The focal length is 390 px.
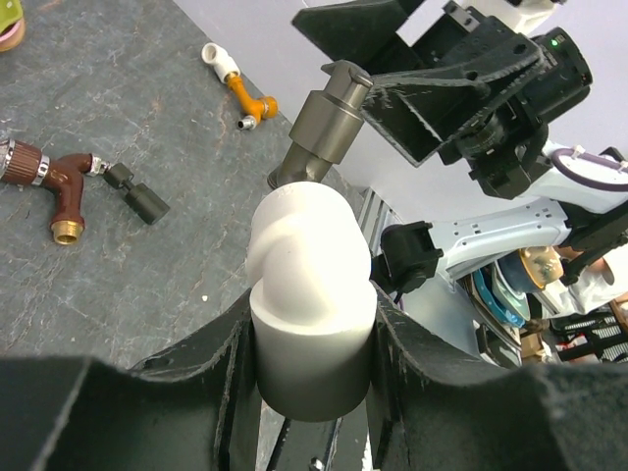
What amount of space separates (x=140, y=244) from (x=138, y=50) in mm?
337

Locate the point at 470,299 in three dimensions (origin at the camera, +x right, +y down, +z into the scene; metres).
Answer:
(0.361, 0.150, 0.916)

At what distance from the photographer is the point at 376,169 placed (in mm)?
847

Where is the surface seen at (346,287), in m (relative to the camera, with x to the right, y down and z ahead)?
(0.007, 0.013, 0.101)

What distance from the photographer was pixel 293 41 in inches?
28.71

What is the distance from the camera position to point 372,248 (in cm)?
74.2

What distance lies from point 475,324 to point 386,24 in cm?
75.7

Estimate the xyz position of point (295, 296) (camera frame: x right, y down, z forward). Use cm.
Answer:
(-0.6, 1.5, 9.8)

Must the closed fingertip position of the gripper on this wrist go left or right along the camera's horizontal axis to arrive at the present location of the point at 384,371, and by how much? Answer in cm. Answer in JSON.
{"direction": "right", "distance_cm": 1.7}

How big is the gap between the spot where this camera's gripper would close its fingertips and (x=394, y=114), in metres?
0.141

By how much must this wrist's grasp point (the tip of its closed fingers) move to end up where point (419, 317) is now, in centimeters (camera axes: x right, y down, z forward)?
(19.1, 13.4, 57.9)

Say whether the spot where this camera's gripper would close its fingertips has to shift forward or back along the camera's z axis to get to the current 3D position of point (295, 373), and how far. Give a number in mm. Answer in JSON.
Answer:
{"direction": "back", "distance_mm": 46}

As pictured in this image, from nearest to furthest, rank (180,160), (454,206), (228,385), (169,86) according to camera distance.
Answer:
(228,385), (180,160), (169,86), (454,206)

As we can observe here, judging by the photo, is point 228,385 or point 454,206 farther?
point 454,206

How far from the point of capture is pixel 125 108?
0.490m

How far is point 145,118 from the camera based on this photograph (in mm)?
507

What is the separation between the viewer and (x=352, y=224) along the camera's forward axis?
0.121 m

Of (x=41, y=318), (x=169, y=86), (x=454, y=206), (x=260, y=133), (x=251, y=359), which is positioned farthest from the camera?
(x=454, y=206)

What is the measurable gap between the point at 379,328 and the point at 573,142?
0.796m

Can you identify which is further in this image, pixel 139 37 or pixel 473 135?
pixel 139 37

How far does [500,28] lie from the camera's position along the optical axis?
0.835ft

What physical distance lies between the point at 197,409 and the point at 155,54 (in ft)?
2.177

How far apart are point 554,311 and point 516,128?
1.359 m

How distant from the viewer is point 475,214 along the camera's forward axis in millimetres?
865

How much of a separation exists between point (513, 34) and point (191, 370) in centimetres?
27.9

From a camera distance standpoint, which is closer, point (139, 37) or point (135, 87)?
point (135, 87)

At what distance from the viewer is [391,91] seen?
22.7 centimetres
